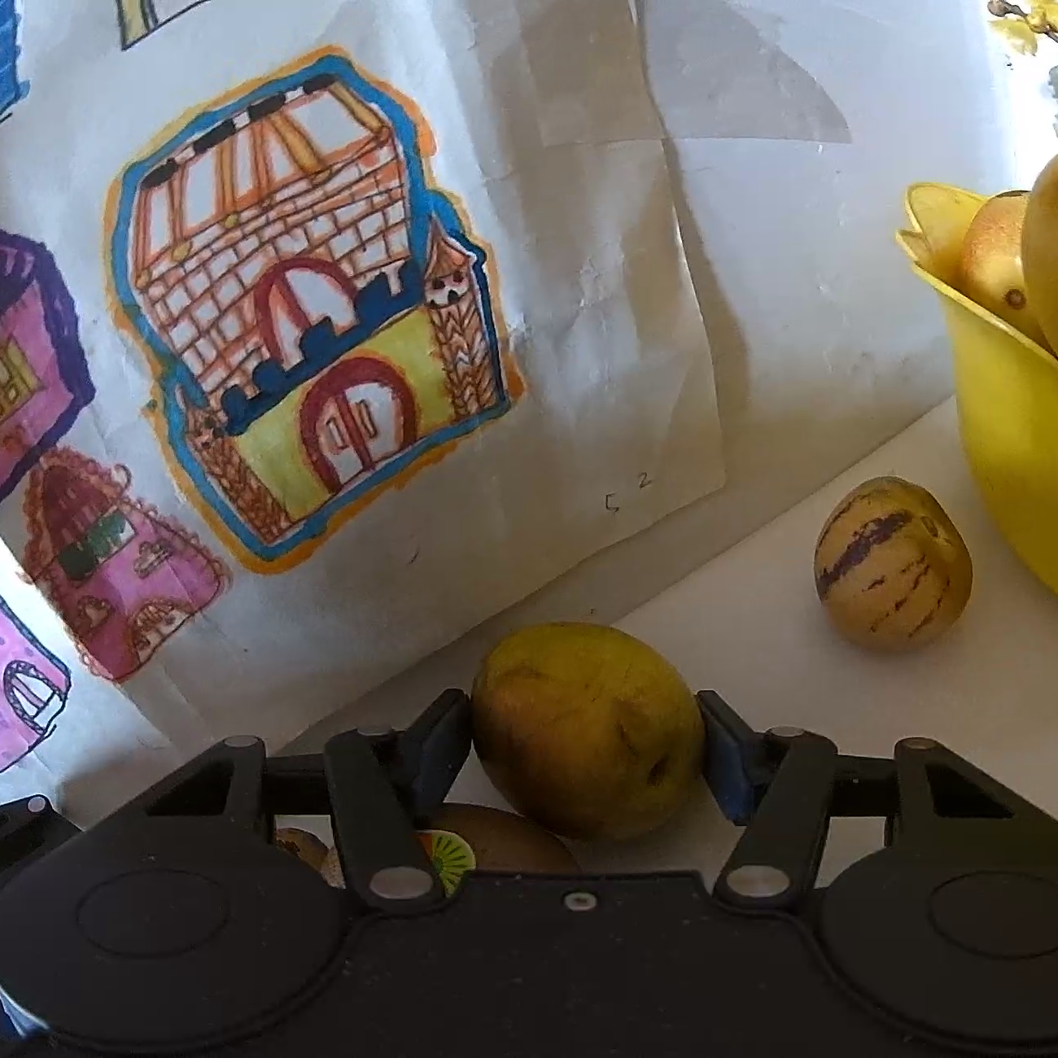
Is the 30 mm opening of the gripper wide enough for the brownish-green fruit at (589, 732)? Reply YES or NO.
NO
Toward which side of the frame must the brownish-green fruit at (589, 732) be moved to get to the striped melon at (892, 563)? Say left or right.
right
Horizontal direction for moving the brownish-green fruit at (589, 732) to the yellow pear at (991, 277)? (left/right)
right
Considering only the vertical axis of the image, is the brownish-green fruit at (589, 732) down or up from the striped melon?
down
